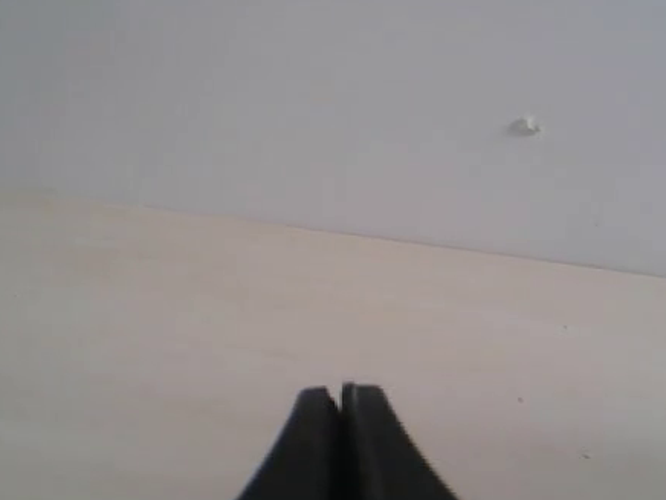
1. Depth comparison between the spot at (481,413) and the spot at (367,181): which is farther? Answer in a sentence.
Of the spot at (481,413) and the spot at (367,181), the one with the larger depth is the spot at (367,181).
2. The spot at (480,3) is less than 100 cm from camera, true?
yes
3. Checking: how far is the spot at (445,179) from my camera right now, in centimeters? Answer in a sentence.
Along the camera's viewing axis, the spot at (445,179) is 68.8 cm out.
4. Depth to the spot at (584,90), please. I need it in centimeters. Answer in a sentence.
As far as I can tell, the spot at (584,90) is 64.4 cm from the camera.
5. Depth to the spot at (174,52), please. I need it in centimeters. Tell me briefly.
The depth at the spot at (174,52) is 63.1 cm.
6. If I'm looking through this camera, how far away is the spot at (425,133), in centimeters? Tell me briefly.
The spot at (425,133) is at a depth of 66.5 cm.
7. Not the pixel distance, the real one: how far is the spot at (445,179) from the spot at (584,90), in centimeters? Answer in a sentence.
The real-world distance between the spot at (445,179) and the spot at (584,90) is approximately 13.9 cm.
